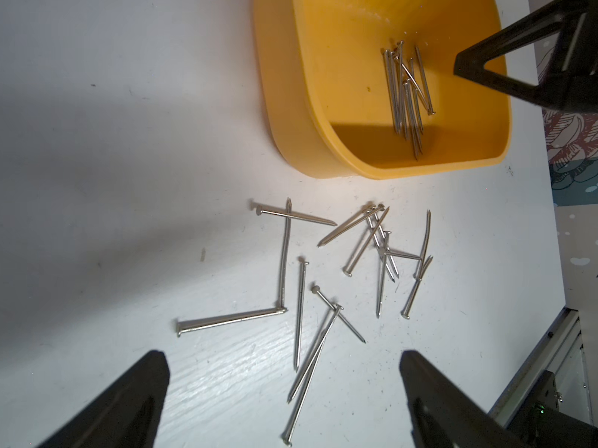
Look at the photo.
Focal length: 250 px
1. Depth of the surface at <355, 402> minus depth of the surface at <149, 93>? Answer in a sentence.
It's 8 centimeters farther away.
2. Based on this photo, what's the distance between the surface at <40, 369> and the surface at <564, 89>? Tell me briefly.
roughly 31 centimeters
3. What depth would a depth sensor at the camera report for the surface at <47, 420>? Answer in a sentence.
The depth is 11 centimeters.
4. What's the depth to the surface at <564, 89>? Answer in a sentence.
It's roughly 15 centimeters from the lens.
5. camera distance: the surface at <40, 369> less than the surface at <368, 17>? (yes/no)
Yes.
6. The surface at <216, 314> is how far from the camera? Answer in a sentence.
I'd say 16 centimeters.
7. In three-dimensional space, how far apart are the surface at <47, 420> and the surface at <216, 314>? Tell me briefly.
Around 8 centimeters.
